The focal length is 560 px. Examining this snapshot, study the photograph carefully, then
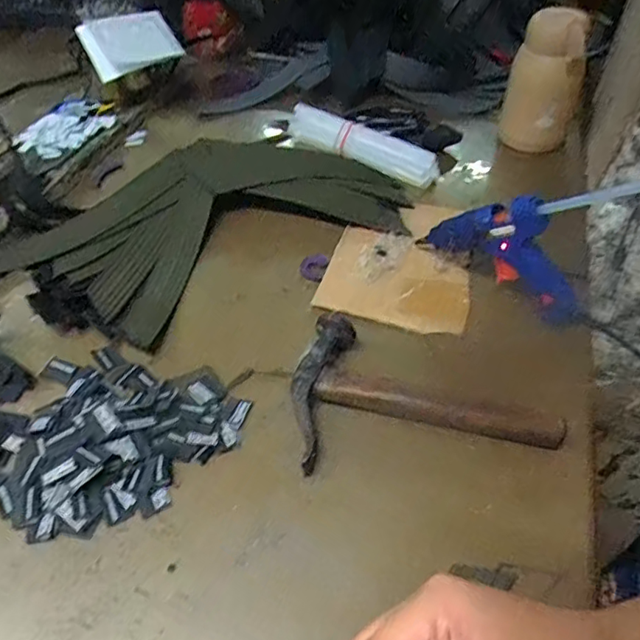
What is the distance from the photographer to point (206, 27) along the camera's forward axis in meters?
0.814

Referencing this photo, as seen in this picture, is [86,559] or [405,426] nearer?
[86,559]

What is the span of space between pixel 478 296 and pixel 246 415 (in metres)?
0.220

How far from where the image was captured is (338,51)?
2.438 feet

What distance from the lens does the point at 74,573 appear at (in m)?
0.334

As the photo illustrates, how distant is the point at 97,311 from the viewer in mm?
455

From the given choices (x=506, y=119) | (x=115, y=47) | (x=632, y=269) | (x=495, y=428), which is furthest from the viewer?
(x=506, y=119)

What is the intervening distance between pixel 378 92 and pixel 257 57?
0.189 m

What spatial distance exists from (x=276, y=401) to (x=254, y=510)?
3.31 inches

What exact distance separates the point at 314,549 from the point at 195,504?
0.082 m

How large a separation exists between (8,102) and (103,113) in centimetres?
15.4

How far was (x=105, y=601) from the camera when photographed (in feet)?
1.058

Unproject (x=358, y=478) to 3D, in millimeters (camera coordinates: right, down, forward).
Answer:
(26, 107, 378)

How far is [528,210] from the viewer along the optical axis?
1.377 feet

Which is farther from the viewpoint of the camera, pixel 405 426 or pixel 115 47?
pixel 115 47

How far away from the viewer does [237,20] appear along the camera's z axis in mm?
809

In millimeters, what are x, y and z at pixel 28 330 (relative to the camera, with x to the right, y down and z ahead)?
(-244, 9, 469)

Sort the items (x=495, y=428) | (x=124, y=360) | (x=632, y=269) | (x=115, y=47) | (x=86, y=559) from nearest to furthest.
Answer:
(x=86, y=559), (x=495, y=428), (x=124, y=360), (x=632, y=269), (x=115, y=47)

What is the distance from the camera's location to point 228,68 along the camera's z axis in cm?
81.9

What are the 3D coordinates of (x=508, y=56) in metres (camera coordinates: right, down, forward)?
(0.274, -0.383, 0.814)

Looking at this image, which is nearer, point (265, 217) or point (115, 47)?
point (265, 217)

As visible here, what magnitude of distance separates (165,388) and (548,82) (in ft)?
1.684

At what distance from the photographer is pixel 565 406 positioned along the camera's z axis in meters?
0.433
